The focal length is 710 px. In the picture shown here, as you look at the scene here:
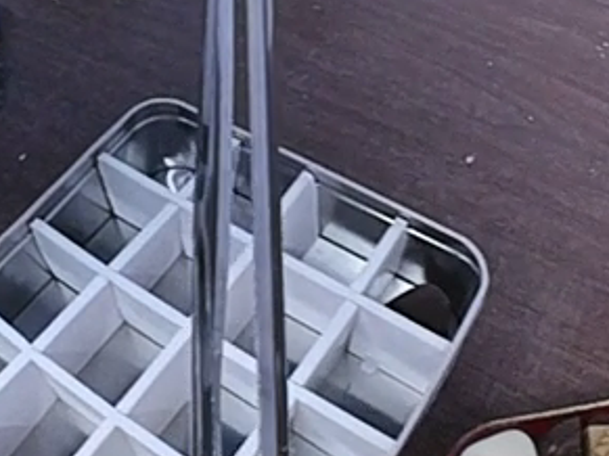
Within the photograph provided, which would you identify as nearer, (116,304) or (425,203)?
(116,304)

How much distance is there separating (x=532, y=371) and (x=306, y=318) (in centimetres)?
10.9

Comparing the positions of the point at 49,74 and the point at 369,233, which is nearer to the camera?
the point at 369,233

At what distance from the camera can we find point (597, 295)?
336 millimetres

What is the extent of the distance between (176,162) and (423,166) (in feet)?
0.436

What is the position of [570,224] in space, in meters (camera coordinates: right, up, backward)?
(0.141, -0.001, -0.361)

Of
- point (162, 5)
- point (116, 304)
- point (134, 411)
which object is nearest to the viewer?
point (134, 411)

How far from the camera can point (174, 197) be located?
306 millimetres

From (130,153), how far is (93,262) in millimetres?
70

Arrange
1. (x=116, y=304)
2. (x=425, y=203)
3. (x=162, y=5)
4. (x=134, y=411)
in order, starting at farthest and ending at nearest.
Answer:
(x=162, y=5) > (x=425, y=203) > (x=116, y=304) > (x=134, y=411)

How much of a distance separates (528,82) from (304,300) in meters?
0.222

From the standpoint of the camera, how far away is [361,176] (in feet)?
1.239

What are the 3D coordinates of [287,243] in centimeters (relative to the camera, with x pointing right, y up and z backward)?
(-0.8, -0.7, -32.0)

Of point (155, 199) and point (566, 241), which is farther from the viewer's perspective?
point (566, 241)

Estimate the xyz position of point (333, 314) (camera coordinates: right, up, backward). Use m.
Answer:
(0.012, -0.035, -0.288)

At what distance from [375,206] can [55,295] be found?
14.7cm

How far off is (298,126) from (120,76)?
11.8 cm

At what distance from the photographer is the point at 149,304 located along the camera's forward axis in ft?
0.895

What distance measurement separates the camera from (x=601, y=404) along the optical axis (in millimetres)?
281

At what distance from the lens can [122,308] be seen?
0.288 metres

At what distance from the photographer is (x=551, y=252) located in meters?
0.351

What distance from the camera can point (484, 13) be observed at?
1.506 ft

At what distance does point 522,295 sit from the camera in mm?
337
